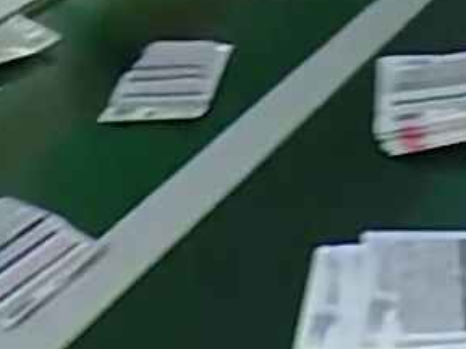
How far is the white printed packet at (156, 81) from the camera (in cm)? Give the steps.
Edge pixels: (98, 122), (233, 45)
Physical size ≈ 14.9 cm
Size in pixels = √((233 − 98)² + (122 − 45)²) = 155 px
Focal length ≈ 900 px
Distance = focal length × physical size / size in pixels = 900 × 14.9 / 155 = 86.5 cm
